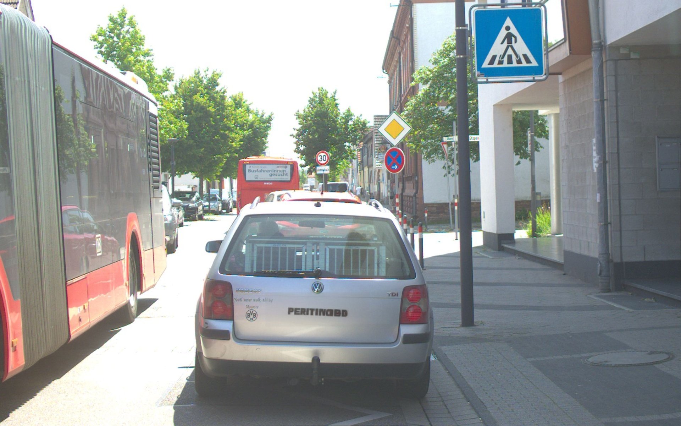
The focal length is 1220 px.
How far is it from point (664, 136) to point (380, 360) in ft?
29.1

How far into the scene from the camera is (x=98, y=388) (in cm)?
967

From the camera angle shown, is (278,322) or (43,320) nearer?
(278,322)

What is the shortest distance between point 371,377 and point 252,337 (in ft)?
2.72

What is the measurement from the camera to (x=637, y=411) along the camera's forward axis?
8216mm

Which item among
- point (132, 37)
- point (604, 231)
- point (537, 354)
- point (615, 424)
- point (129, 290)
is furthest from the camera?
point (132, 37)

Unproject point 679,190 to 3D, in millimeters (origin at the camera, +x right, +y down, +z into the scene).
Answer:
(4416, -236, 15730)

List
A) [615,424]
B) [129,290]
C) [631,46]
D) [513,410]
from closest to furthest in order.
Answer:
[615,424] → [513,410] → [129,290] → [631,46]

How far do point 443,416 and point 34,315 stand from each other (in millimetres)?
2989

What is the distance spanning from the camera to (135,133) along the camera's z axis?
16153 mm

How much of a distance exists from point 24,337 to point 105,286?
10.3ft

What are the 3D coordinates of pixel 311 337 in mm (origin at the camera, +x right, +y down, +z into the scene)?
(-172, 842, 7999)

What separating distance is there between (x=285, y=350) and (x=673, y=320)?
6085 millimetres

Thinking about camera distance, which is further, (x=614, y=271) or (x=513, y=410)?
(x=614, y=271)

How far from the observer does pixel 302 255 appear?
8.62m

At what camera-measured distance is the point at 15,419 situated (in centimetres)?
842

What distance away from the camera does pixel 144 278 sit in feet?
48.5

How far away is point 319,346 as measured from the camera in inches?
315

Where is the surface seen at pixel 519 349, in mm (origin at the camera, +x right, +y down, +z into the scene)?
(1689, 1309, 11349)

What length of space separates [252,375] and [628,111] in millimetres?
9144

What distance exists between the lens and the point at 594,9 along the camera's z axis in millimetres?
15913

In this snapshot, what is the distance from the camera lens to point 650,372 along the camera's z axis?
31.7 ft

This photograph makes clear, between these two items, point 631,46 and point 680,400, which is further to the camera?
point 631,46
